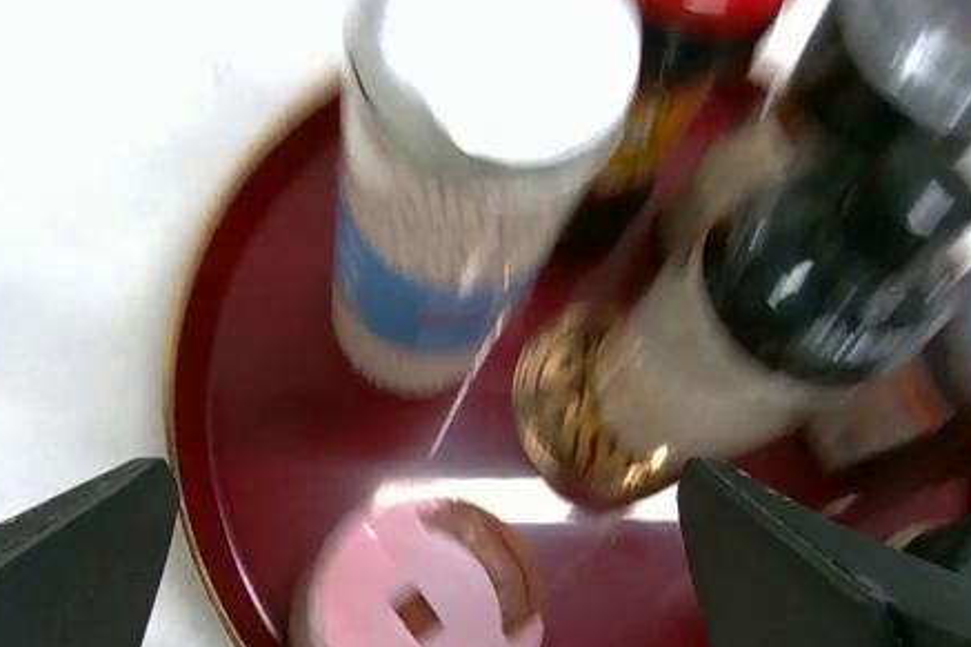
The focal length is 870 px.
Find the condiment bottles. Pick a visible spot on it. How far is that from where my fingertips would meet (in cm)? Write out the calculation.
Where the fingertips would meet: pixel (422, 480), depth ≈ 14.9 cm
Condiment bottles: pixel (467, 172), depth ≈ 17.2 cm
Ahead = object depth - fingertip depth = 17.2 - 14.9 = 2.3 cm
Right of the fingertips ≈ 0.8 cm
Down from the fingertips ≈ -5.8 cm
Straight-line distance = √(ahead² + right² + down²) = √(2.3² + 0.8² + (-5.8)²) = 6.3 cm
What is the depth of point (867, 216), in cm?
19.4
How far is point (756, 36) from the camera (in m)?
0.221
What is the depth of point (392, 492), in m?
0.294
